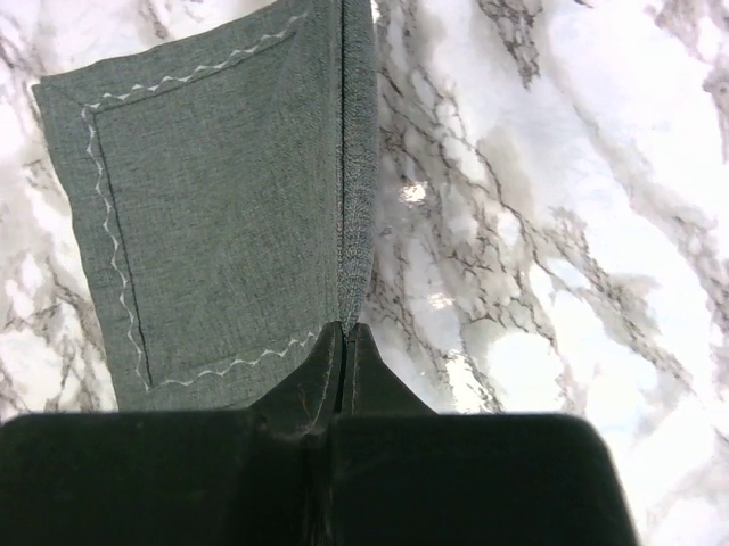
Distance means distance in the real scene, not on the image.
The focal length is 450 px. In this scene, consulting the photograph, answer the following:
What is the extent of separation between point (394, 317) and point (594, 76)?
0.183m

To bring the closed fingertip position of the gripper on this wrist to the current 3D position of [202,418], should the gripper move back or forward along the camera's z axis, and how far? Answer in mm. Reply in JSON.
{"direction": "back", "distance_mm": 115}

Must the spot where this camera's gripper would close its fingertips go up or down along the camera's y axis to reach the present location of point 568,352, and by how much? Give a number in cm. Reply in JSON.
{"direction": "down", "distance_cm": 2.6}

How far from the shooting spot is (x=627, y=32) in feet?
0.838

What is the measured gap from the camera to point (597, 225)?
0.854 feet

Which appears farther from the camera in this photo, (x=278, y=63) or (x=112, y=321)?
(x=112, y=321)

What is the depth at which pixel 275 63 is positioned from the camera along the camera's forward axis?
255mm

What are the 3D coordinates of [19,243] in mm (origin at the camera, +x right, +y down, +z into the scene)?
(-224, -20, 285)

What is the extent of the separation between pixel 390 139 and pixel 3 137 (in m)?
0.247

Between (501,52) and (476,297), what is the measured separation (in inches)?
5.70

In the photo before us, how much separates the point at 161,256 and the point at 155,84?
0.104 metres

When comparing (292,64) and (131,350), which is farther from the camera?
(131,350)

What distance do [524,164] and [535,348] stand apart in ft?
0.359

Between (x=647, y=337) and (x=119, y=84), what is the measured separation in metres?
0.353

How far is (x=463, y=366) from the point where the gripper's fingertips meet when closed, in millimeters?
140

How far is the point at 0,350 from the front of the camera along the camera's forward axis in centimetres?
28.8

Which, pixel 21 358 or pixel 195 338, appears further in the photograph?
pixel 21 358

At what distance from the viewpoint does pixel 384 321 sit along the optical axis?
27.1cm

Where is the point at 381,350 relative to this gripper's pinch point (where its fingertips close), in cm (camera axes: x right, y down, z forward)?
(1.4, 2.6, 12.2)

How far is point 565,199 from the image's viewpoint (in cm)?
26.1

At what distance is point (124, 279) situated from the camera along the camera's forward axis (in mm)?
272

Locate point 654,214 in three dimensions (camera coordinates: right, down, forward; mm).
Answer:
(167, -36, 258)

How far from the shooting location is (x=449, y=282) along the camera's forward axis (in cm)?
26.7

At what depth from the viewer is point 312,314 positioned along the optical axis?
244 millimetres

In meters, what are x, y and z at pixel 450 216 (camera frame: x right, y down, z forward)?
(0.049, -0.035, 0.266)
